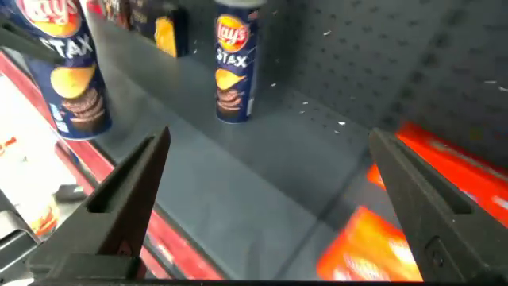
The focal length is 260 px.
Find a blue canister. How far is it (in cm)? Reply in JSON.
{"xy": [69, 83], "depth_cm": 30.4}
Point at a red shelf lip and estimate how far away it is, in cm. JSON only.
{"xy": [198, 269], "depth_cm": 31.5}
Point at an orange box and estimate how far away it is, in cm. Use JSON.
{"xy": [367, 255], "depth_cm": 23.4}
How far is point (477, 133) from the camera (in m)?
0.323
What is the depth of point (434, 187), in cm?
8.9
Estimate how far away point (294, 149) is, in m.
0.426
